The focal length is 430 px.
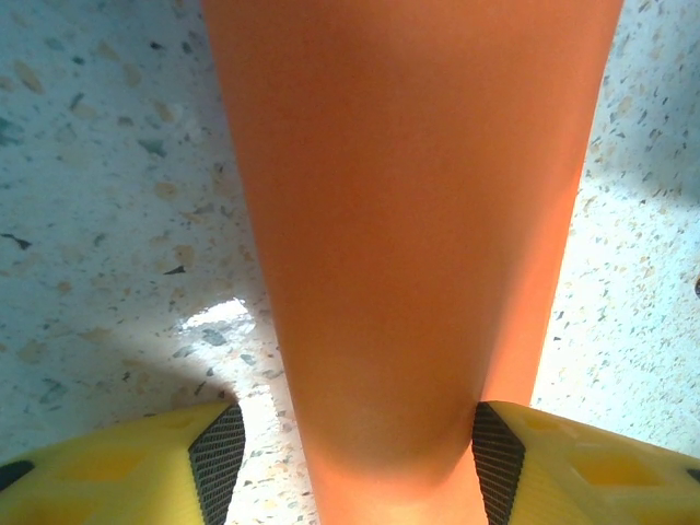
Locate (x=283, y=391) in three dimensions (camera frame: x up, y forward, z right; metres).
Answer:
(-0.029, 0.095, -0.015)

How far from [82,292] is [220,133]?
0.03m

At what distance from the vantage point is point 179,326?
0.250 feet

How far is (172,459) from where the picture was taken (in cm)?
6.6

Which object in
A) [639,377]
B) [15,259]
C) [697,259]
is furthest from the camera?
[639,377]

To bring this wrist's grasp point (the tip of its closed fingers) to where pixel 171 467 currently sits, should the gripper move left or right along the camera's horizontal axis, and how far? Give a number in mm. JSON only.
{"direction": "left", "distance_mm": 29}

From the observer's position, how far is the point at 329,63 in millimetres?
61

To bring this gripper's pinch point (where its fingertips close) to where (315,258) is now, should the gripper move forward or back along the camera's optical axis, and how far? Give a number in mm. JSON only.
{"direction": "back", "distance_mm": 17}

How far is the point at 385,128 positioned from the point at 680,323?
18.0cm

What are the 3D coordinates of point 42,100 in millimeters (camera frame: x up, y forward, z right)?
(21, 53, -39)

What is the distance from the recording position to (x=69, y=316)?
0.220 ft

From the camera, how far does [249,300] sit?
3.16 inches

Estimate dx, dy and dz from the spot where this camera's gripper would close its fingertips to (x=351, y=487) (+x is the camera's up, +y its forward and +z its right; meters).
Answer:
(-0.023, 0.015, -0.001)

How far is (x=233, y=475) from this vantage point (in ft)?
0.31

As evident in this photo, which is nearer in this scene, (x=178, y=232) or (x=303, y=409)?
(x=178, y=232)

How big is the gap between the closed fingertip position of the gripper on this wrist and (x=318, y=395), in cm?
1.0

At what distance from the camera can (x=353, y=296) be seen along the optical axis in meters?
0.08

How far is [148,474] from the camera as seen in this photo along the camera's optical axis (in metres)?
0.06

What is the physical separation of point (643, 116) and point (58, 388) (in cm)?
14.1

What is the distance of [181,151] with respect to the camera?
0.06m

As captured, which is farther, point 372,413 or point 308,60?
point 372,413

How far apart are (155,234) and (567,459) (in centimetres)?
7.3

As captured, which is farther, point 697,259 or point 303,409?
point 697,259

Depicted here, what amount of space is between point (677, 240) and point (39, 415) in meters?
0.18

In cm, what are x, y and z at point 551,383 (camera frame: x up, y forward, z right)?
(-4.3, 15.0, 7.2)

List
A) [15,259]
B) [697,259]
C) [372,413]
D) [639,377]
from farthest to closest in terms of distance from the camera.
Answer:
[639,377] > [697,259] > [372,413] > [15,259]

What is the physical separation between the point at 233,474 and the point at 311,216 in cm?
6.3
